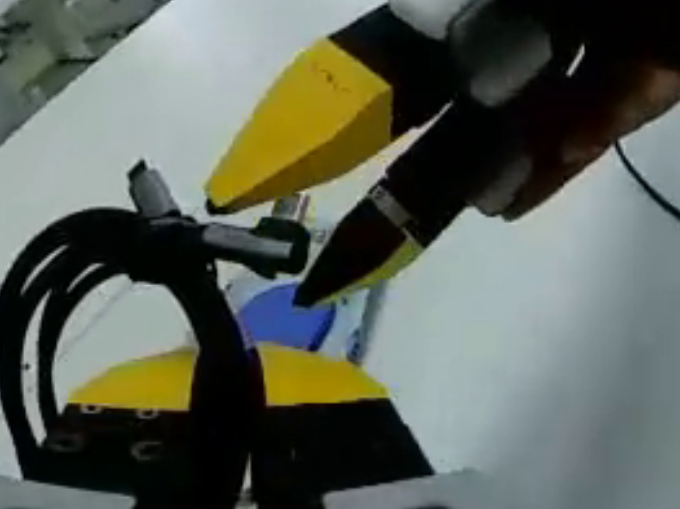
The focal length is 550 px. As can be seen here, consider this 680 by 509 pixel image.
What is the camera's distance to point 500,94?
14.2 cm

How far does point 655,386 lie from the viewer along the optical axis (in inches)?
10.53

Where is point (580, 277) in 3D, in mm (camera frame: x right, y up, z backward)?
(156, -23, -332)

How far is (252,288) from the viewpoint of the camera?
41.1 cm

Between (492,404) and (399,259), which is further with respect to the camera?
(492,404)

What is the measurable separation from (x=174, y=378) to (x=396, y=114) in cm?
8.4

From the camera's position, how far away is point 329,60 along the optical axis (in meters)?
0.129

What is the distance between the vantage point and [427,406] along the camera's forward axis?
31.9 centimetres

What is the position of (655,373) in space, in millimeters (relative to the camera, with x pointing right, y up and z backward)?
(181, -79, -272)

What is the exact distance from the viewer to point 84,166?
2.217 ft

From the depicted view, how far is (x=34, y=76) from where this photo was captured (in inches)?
142.93

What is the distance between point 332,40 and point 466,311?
0.834 feet

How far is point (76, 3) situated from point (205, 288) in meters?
3.201

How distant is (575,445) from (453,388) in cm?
8.5

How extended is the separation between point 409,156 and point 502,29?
0.059 m

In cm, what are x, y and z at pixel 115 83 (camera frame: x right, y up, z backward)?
(-38.3, 28.4, -84.0)

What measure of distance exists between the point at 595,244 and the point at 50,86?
4030mm

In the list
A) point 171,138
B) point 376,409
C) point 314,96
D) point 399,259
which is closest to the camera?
point 376,409

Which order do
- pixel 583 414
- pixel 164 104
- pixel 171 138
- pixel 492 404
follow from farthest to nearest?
pixel 164 104
pixel 171 138
pixel 492 404
pixel 583 414

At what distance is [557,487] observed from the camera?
0.258 meters

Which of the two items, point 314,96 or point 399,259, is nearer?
point 314,96

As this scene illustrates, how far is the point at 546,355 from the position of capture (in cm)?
31.0

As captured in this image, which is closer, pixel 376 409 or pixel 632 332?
pixel 376 409
